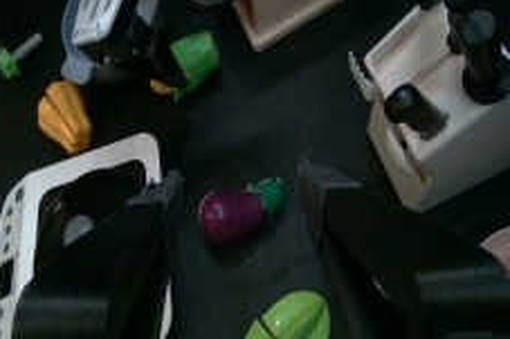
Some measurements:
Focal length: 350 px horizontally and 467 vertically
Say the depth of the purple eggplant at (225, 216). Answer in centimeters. 30.4 centimeters
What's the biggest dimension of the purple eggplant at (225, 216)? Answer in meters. 0.075 meters
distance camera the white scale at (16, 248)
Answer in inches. 13.0 inches
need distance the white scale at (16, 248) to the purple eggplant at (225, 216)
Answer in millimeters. 201 millimeters
